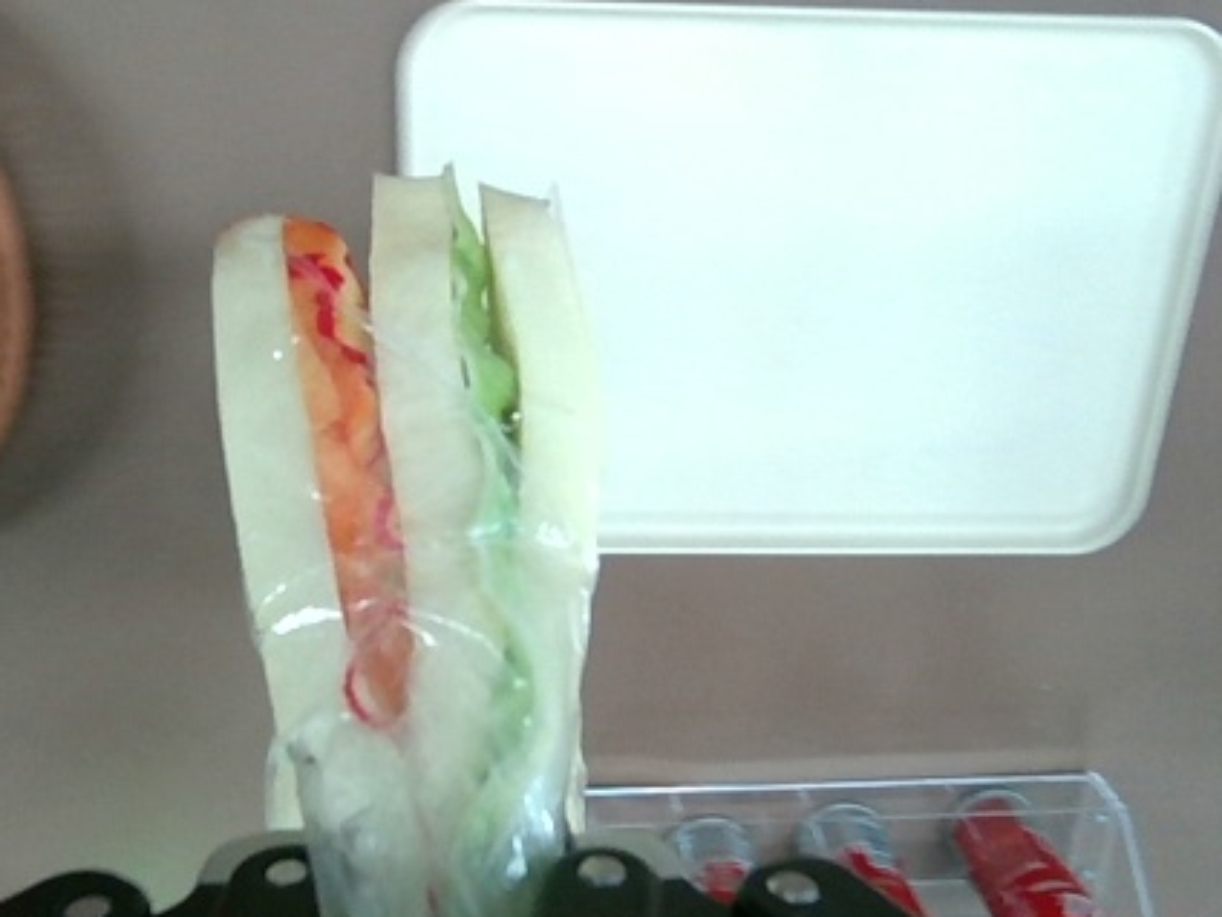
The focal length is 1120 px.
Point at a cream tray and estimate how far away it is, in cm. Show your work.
Pixel: (819, 260)
Endpoints: (806, 552), (822, 10)
Apparent size = sqrt((822 - 806)^2 + (552 - 10)^2) = 542 px
Physical size: about 26.8 cm
Distance from the camera = focal length * physical size / apparent size = 1120 * 26.8 / 542 = 55.4 cm
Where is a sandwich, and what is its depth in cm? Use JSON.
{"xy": [402, 552], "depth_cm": 12.7}
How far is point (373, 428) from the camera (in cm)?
13.4
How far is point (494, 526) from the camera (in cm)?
13.1
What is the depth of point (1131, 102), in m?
0.515
